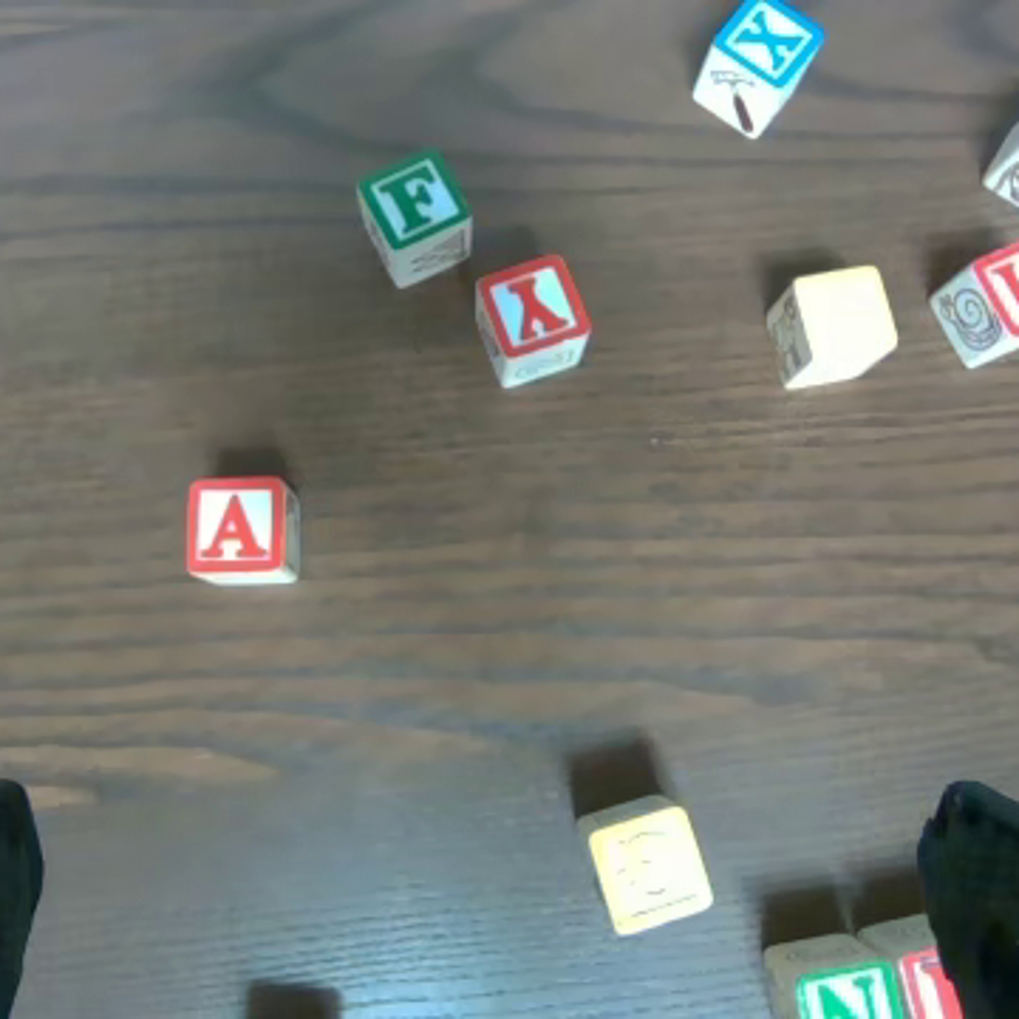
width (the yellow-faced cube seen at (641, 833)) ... 3.0 cm
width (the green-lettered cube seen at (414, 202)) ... 3.5 cm
